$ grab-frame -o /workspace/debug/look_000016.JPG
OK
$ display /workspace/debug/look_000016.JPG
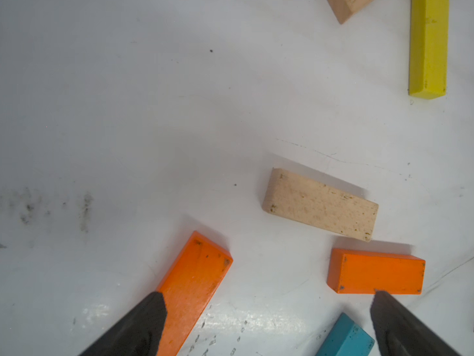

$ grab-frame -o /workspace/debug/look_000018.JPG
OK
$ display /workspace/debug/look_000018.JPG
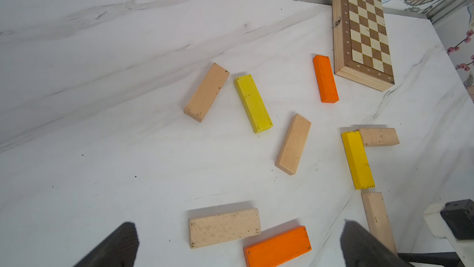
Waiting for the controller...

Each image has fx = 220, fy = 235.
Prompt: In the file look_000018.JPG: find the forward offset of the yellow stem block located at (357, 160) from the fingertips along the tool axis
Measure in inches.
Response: 8.8 in

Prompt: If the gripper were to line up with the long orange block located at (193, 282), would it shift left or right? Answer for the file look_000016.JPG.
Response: Left

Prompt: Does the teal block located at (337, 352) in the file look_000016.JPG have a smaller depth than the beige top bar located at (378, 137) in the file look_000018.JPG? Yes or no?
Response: Yes

